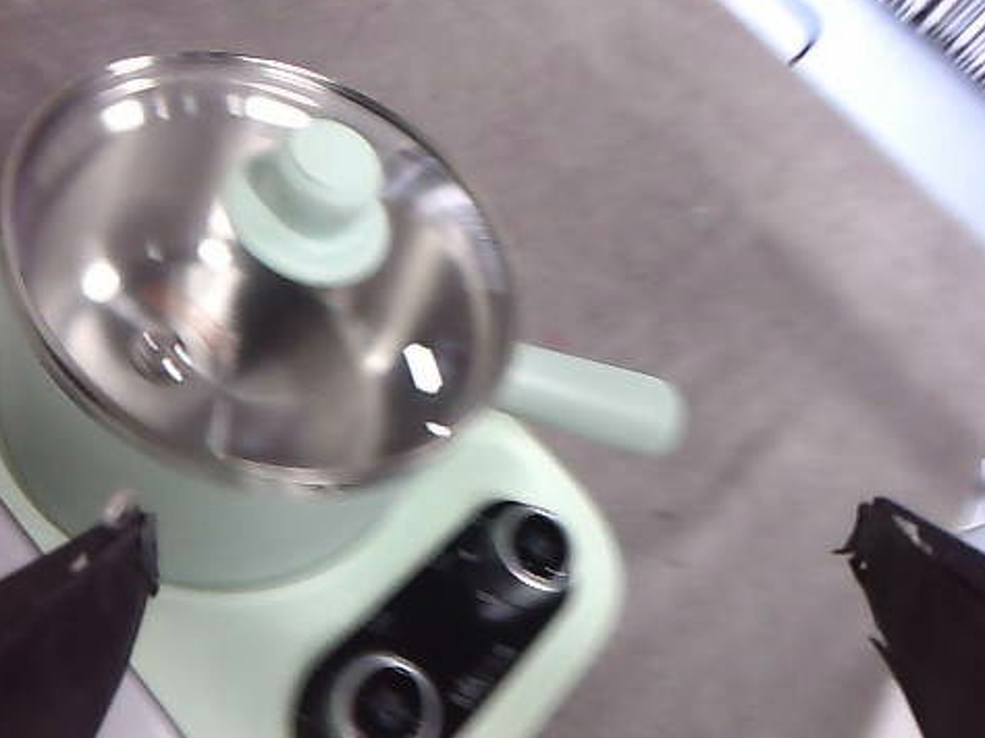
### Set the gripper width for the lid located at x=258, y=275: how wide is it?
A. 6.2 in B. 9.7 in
A

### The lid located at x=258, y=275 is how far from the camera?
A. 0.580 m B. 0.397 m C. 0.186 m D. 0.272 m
D

